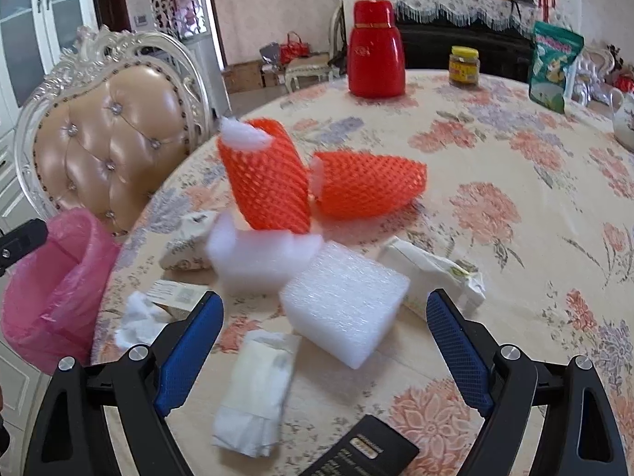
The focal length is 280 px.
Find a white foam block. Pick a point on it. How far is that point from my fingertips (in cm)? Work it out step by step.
Where the fingertips would meet: at (328, 298), depth: about 12.9 cm
White foam block: at (250, 261), depth: about 22.6 cm
Forward = object depth - fingertip depth = 22.6 - 12.9 = 9.7 cm
Right of the fingertips: about -6.2 cm
Down from the fingertips: about -0.2 cm
Total distance = sqrt(forward^2 + right^2 + down^2) = sqrt(9.7^2 + (-6.2)^2 + (-0.2)^2) = 11.5 cm
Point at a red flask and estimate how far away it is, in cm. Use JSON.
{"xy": [376, 62], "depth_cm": 54.6}
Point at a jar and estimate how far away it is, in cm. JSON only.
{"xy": [465, 58], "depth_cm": 60.4}
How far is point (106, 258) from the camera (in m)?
0.278
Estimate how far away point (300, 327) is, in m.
0.192
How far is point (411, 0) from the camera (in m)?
1.709
